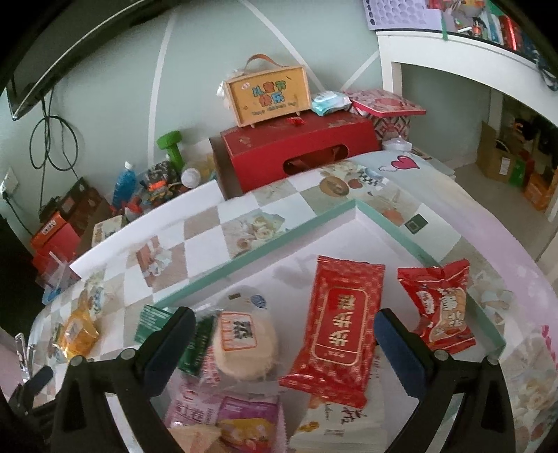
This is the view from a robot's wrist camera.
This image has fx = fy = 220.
Between the shallow white tray @ (251,254) and the white packet @ (349,418), the greater distance from the camera belongs to the shallow white tray.
In camera coordinates, the pink packet @ (223,415) has a depth of 0.11 metres.
The yellow handled box @ (269,96) and the point at (257,271) differ in depth, and the closer of them is the point at (257,271).
The distance between the lens and the red carton @ (300,153) is 0.40 metres.
Comparing how far the point at (331,416) and the green packet @ (157,319) are from the camera, the nearer is the point at (331,416).
